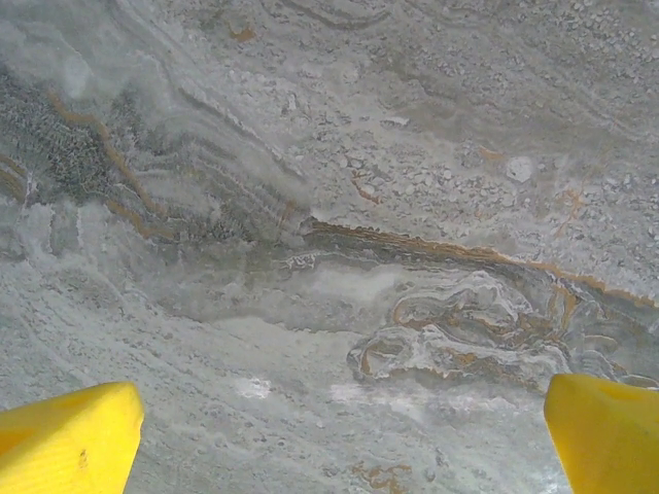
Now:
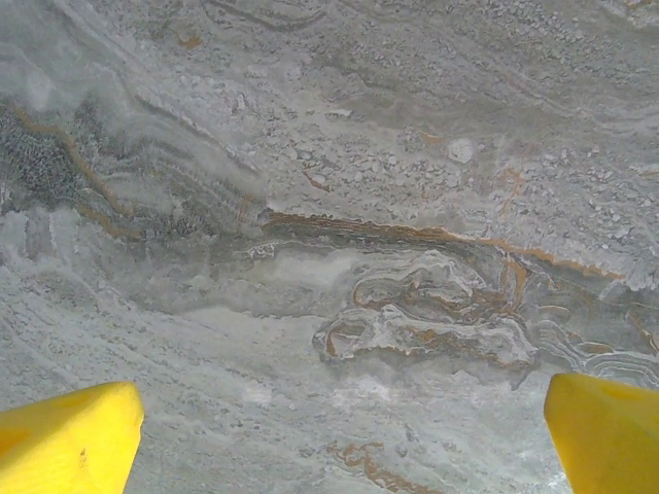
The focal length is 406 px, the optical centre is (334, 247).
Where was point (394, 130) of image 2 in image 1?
[452, 143]
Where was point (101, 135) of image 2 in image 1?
[139, 128]
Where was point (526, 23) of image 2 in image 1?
[601, 38]
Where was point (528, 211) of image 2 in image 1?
[584, 236]
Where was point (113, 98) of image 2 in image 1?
[155, 89]
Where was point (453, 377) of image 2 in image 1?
[490, 402]
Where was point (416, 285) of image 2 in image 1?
[460, 306]
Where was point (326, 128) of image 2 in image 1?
[381, 136]
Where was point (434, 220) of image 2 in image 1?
[484, 240]
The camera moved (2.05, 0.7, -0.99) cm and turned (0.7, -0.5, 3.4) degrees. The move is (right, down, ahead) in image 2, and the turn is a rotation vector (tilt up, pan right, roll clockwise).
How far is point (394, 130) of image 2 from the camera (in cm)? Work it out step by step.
In image 1: (452, 143)
Lens distortion: small
Without the rotation = (452, 143) rotated by (-0.7, 0.5, -3.4) degrees = (449, 141)
Parallax in x = 449 − 394 = 55 px
Pixels from centre = 449 − 334 = 115 px
Depth = (focal length × move right − pixels from centre × move ahead) ÷ parallax = (406 × 2.05 − 115 × (-0.99)) ÷ 55 = (832.3 − (-113.85)) ÷ 55 = 946.15 ÷ 55 = 17.2 cm
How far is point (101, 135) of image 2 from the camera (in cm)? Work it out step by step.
In image 1: (139, 128)
Lens distortion: small
Without the rotation = (139, 128) rotated by (-0.7, 0.5, -3.4) degrees = (137, 145)
Parallax in x = 137 − 101 = 36 px
Pixels from centre = 137 − 334 = -197 px
Depth = (focal length × move right − pixels from centre × move ahead) ÷ parallax = (406 × 2.05 − (-197) × (-0.99)) ÷ 36 = (832.3 − 195.03) ÷ 36 = 637.27 ÷ 36 = 17.7 cm
